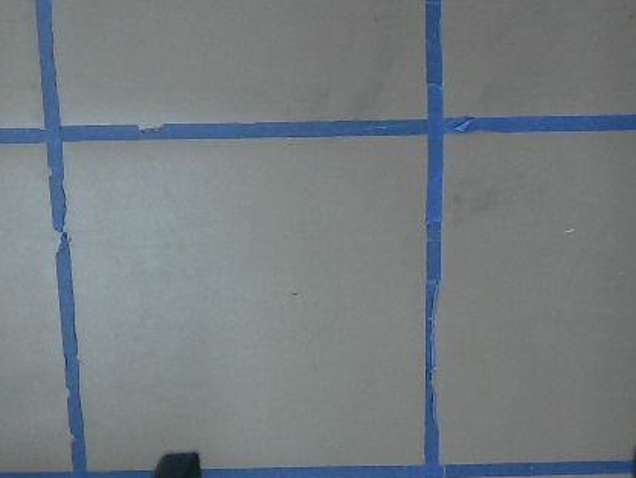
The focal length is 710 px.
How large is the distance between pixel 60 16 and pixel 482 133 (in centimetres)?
27.8

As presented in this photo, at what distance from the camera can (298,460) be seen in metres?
0.499

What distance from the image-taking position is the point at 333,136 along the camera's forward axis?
0.455 meters

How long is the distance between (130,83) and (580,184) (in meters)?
0.298

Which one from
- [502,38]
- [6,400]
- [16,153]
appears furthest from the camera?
[6,400]

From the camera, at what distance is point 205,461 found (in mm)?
502

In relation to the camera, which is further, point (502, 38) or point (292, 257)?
point (292, 257)

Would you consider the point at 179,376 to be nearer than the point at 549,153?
No

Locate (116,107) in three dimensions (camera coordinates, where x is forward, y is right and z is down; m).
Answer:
(0.459, -0.129, -0.084)

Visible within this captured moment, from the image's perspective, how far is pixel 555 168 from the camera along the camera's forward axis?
1.481 ft

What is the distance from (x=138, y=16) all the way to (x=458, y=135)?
8.52 inches

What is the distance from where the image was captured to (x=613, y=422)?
19.01 inches

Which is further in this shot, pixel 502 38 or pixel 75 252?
pixel 75 252

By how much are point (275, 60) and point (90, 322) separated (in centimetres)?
21.4

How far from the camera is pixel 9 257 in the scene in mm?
481

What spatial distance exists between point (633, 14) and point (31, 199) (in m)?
0.405

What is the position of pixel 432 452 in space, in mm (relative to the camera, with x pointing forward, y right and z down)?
(493, 80, 148)

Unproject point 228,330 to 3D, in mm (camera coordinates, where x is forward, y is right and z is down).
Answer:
(483, -60, 61)

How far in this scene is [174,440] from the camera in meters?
0.500

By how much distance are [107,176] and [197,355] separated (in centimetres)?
13.3

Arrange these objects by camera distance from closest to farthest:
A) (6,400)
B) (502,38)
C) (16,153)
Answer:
1. (502,38)
2. (16,153)
3. (6,400)

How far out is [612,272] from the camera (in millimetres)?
463

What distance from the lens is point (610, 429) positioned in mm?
484
